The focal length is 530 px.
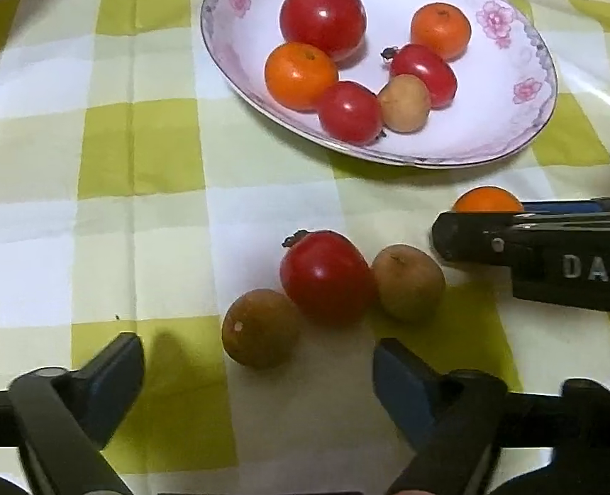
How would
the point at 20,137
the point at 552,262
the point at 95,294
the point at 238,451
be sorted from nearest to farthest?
the point at 552,262
the point at 238,451
the point at 95,294
the point at 20,137

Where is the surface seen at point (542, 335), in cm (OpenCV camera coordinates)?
(10.1, 3.7, 20.8)

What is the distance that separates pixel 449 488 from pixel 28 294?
17.5 centimetres

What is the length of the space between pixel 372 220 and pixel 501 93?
0.110 m

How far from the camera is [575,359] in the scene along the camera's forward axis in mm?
203

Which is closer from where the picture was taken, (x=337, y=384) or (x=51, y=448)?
(x=51, y=448)

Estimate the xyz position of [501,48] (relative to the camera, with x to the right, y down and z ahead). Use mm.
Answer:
(114, -112, 275)

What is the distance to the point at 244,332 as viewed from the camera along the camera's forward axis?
0.568 feet

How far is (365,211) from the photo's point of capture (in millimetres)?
228

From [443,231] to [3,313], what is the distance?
17.3 cm

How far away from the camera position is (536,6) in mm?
319

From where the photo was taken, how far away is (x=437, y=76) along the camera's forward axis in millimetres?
241

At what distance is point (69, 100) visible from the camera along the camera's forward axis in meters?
0.239

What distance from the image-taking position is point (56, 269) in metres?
0.192

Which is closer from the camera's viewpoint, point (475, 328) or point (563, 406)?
point (563, 406)

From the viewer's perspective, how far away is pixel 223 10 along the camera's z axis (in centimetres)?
24.8

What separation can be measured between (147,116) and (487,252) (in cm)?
16.4

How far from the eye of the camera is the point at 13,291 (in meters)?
0.184

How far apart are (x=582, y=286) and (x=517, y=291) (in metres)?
0.024

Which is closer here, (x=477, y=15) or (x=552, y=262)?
(x=552, y=262)

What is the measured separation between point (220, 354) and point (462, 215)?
10.3cm

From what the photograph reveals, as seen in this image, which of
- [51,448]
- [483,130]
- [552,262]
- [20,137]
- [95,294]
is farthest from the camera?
[483,130]

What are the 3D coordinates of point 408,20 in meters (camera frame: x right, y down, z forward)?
(0.063, -0.133, 0.291)
